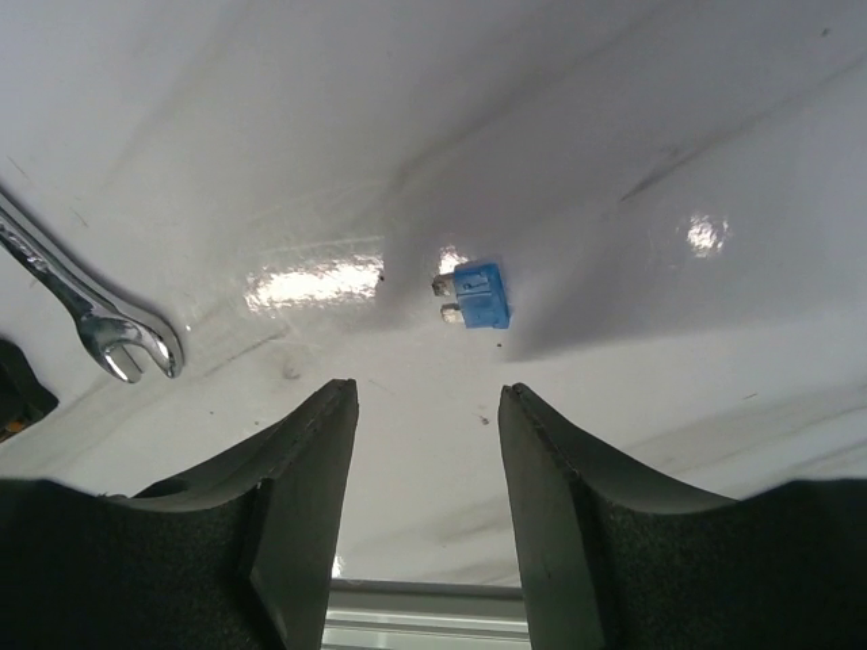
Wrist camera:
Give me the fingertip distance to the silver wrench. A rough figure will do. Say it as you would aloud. one hundred seven millimetres
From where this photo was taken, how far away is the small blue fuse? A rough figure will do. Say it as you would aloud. one hundred forty-five millimetres
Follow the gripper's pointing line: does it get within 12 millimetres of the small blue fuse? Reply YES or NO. NO
